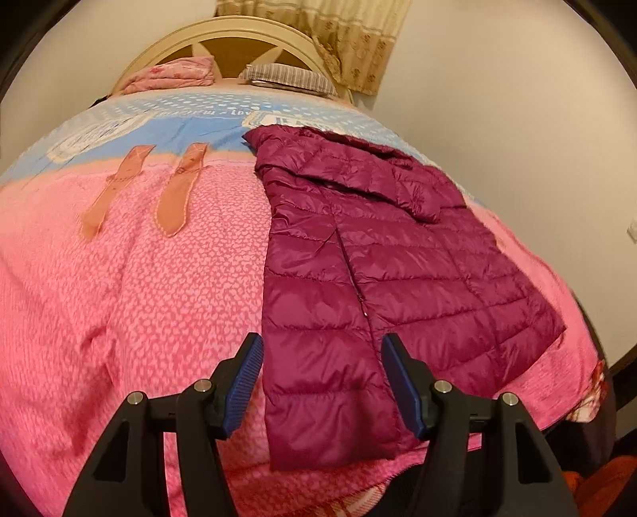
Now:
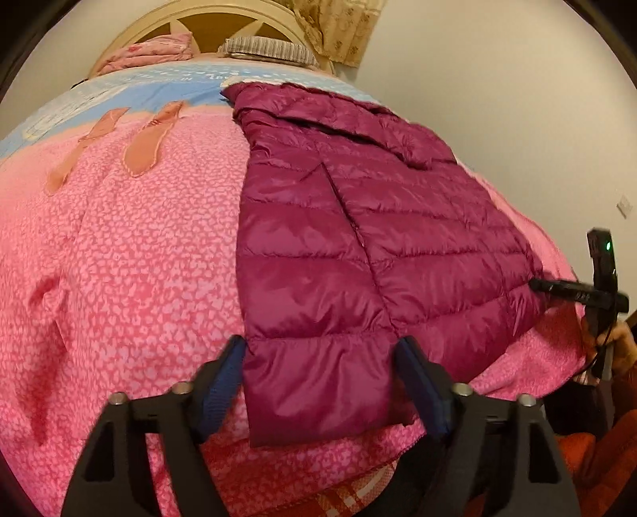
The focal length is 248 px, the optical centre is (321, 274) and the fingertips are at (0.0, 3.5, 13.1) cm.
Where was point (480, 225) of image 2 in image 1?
[481, 278]
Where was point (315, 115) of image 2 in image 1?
[331, 173]
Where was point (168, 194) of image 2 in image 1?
[201, 261]
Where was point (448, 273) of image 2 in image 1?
[439, 337]
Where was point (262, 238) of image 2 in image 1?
[282, 312]
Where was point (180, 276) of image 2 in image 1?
[216, 339]
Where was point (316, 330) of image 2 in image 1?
[323, 388]
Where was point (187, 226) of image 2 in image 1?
[220, 295]
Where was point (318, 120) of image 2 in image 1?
[333, 179]
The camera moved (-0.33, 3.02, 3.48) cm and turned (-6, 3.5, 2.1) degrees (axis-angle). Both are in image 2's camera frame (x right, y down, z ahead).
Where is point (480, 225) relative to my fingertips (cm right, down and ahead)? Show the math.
Same point in image 1: (481, 278)
Lens distortion: too large to triangulate
Depth ≈ 25.9 cm
Right of the camera ≈ 19.9 cm
Down from the camera ≈ -6.1 cm
From the fingertips = (right, down, depth) - fingertips = (19.9, -6.1, 25.9) - (0.0, 3.5, 13.1) = (19.9, -9.6, 12.8) cm
Would the fingertips close on that exact spot? no
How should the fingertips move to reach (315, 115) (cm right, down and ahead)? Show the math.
Same point in image 1: (331, 173)
Lens distortion: too large to triangulate
Depth ≈ 26.0 cm
Right of the camera ≈ -0.8 cm
Down from the camera ≈ -19.6 cm
From the fingertips = (right, down, depth) - fingertips = (-0.8, -19.6, 26.0) - (0.0, 3.5, 13.1) = (-0.8, -23.1, 12.9) cm
Would the fingertips close on that exact spot? no
